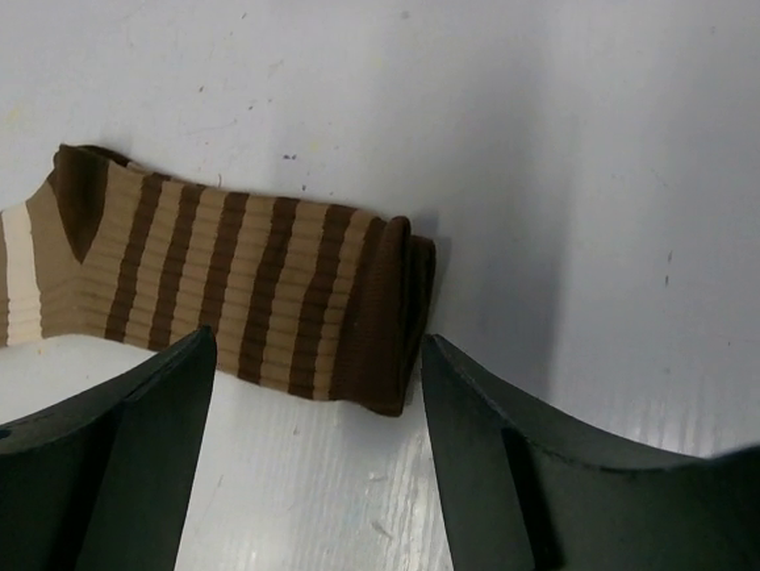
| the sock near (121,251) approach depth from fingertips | 3.3in |
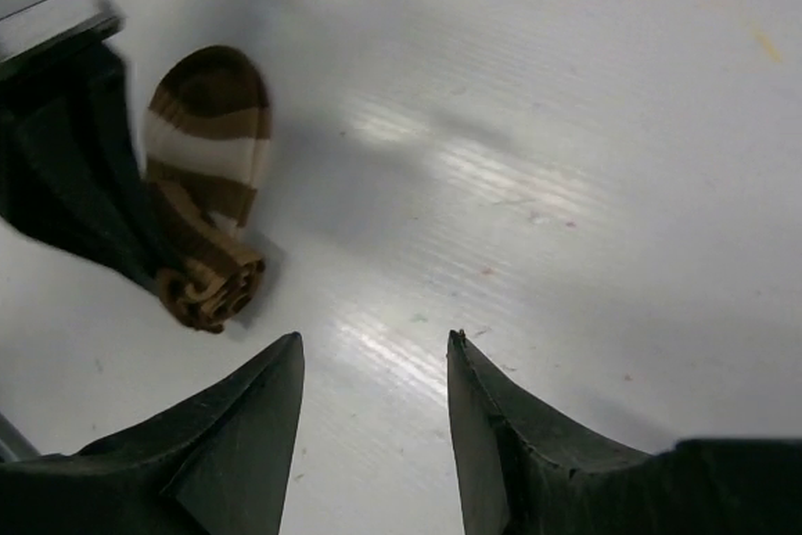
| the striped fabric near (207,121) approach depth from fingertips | 7.0in |
